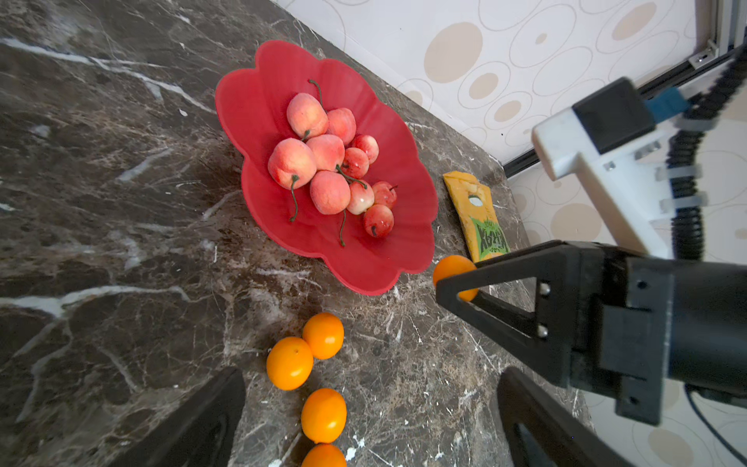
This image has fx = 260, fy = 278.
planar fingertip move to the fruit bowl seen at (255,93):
left: 10.0 centimetres, up: 8.7 centimetres
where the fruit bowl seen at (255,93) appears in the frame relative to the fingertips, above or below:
above
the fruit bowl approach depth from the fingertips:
19.3 centimetres
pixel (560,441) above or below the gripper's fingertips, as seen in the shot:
below
